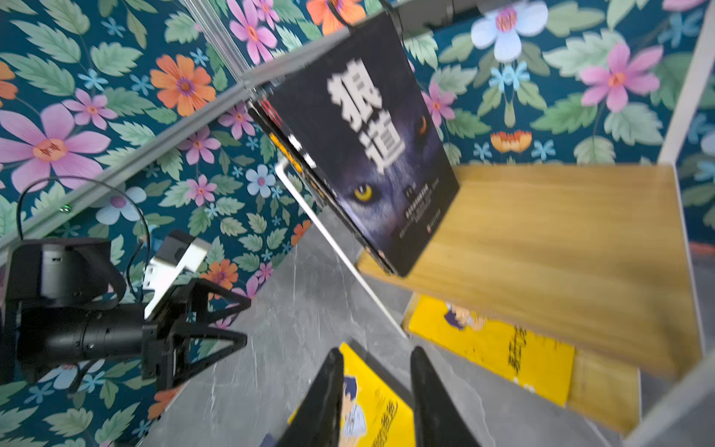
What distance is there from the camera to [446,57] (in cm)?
38.9

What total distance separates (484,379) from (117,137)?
777 millimetres

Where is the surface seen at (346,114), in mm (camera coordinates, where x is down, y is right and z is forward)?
(-86, -24, 228)

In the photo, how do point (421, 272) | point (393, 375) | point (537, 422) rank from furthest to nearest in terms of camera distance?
point (393, 375)
point (537, 422)
point (421, 272)

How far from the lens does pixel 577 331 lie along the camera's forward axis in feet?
0.626

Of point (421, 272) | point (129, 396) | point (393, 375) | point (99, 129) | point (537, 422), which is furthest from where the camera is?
point (129, 396)

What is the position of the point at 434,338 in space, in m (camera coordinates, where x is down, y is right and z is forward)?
(0.176, 0.093, 0.384)

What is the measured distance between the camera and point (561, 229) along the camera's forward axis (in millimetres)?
249

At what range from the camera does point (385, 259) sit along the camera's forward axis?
0.270m

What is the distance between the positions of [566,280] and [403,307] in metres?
0.316

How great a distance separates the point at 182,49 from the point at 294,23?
0.927ft

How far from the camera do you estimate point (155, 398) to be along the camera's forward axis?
602 mm

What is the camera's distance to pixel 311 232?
77.6 centimetres

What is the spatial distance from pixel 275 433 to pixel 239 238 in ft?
1.493

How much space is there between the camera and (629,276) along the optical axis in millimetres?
200

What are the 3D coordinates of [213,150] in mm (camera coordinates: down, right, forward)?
(-155, -403, 632)

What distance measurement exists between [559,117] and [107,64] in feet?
2.598

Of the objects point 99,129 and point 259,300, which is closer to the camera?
point 99,129

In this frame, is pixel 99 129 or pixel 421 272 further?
pixel 99 129

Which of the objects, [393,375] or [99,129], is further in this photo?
[99,129]

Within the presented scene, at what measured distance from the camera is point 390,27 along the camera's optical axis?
246 millimetres

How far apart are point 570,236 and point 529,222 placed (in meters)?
0.037

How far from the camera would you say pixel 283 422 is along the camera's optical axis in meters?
0.436
